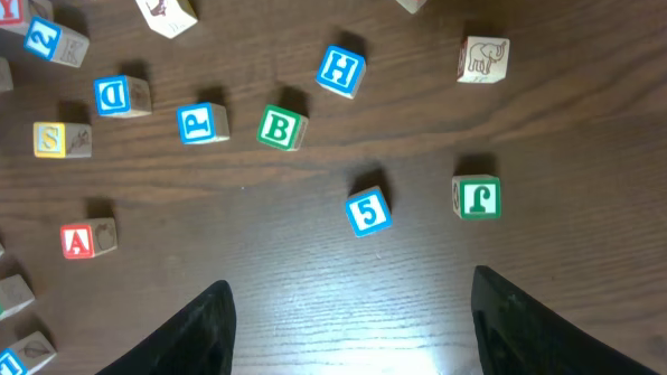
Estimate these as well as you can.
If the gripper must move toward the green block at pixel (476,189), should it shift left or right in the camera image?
right

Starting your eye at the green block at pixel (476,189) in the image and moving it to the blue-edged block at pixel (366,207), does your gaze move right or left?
left

